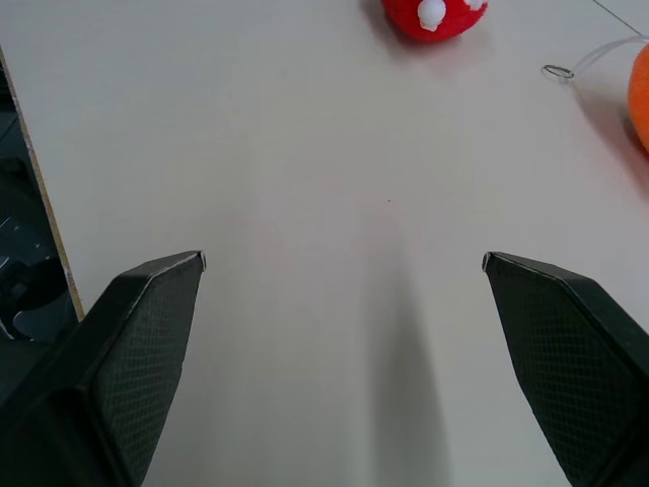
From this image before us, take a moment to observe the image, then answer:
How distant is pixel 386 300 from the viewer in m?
0.14

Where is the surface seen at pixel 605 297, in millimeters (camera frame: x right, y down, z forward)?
(49, 9, 67)

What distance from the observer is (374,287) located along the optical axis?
0.464 ft

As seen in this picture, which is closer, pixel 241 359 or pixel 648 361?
pixel 648 361

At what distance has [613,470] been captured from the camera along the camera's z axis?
59 millimetres

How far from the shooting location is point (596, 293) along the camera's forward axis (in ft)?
0.22

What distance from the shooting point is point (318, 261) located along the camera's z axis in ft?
0.47

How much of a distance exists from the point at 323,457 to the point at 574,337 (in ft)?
0.25

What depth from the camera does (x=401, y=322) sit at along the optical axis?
0.14m

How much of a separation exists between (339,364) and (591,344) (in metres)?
0.08

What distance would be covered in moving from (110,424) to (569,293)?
0.251ft

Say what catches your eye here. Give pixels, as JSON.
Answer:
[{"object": "red-and-white Santa toy", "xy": [435, 15]}, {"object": "little key ring", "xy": [556, 71]}, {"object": "orange plush", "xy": [641, 96]}]

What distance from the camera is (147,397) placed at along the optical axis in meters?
0.07

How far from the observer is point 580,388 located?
65mm

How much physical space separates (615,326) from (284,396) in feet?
0.28

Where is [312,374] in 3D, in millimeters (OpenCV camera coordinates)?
(-2, 41, 124)

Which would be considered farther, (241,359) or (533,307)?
(241,359)

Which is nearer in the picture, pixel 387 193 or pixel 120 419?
pixel 120 419
